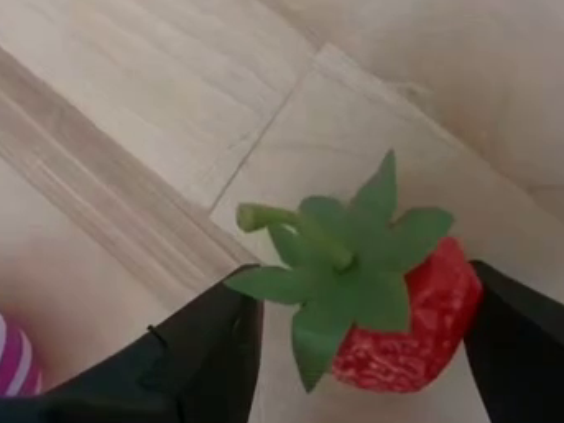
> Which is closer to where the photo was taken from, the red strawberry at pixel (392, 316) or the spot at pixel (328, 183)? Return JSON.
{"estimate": "red strawberry at pixel (392, 316)"}
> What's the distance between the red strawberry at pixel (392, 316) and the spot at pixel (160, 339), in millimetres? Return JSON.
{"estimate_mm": 33}
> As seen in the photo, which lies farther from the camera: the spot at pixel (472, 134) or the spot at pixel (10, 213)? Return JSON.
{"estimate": "spot at pixel (10, 213)"}
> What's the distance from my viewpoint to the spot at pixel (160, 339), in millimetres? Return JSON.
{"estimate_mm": 73}
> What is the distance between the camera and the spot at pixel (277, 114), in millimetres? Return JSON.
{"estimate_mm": 107}
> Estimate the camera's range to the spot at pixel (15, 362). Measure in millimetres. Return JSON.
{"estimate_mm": 126}
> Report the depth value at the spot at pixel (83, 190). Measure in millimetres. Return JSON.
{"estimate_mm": 126}
